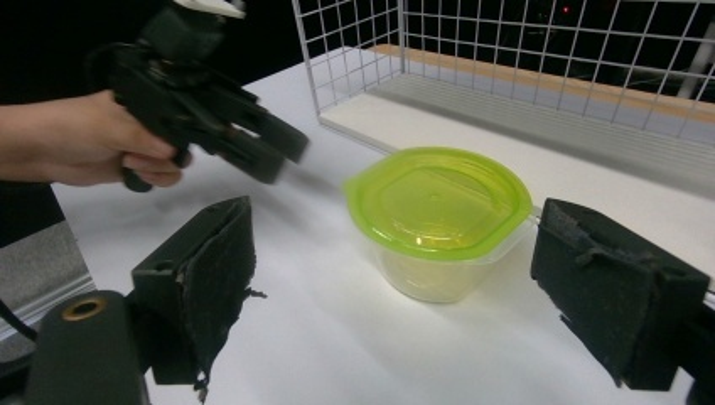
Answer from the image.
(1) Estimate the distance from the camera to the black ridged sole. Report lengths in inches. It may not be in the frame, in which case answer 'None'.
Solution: None
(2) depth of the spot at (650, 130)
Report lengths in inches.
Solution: 13.0 inches
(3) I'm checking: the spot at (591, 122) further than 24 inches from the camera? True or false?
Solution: false
